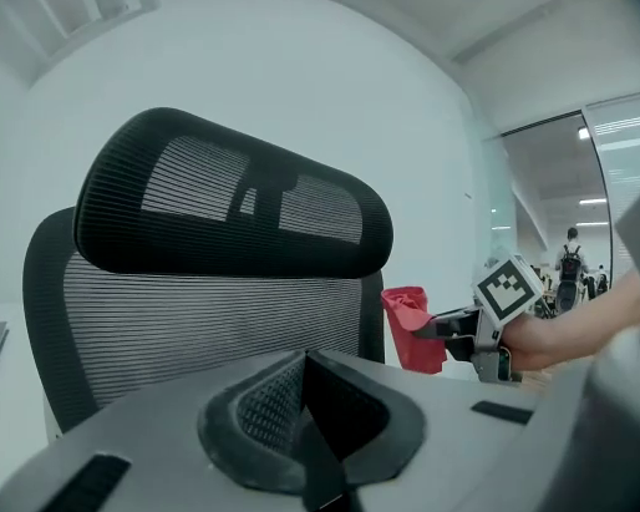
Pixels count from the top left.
1. Need the closer of the point at 370,145 and the cloth to the camera. If something is missing from the image, reply 'N/A'.
the cloth
2. Compute the depth of the headrest located at 230,208 in camera coordinates. I need it in cm. Roughly is fine. If something is missing from the image, reply 'N/A'.
around 17 cm
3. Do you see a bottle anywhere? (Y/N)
N
